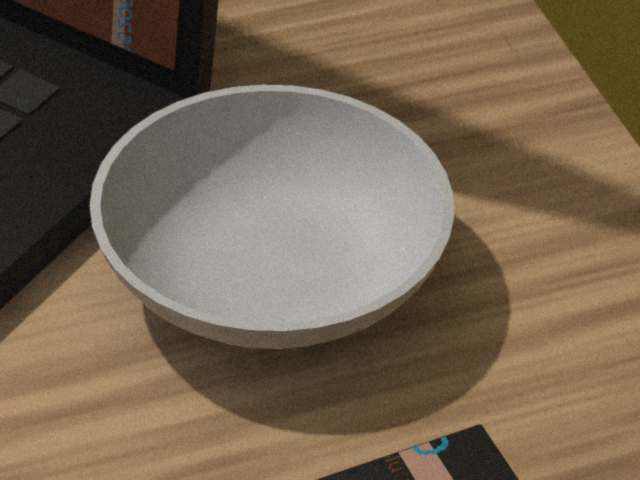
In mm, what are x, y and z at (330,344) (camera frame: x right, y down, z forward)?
(3, 30, 563)

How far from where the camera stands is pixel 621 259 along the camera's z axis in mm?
592

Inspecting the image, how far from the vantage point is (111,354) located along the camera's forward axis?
1.830 ft

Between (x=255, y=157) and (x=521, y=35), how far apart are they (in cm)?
11.9

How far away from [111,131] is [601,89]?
0.537 ft

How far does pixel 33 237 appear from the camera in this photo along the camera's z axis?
57.4 centimetres

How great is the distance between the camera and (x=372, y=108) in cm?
59.6

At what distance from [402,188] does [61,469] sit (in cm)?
13.7

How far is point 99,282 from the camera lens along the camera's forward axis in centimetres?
57.9

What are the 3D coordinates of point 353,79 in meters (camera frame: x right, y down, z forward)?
(0.011, -0.053, 0.651)

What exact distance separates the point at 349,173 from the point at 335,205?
11mm

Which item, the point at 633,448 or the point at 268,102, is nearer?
the point at 633,448

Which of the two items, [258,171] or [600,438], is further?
[258,171]

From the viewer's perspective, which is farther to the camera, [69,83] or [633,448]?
[69,83]

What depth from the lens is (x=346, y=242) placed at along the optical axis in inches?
23.15

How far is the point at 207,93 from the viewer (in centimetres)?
59.9

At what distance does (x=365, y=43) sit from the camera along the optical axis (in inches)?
26.19
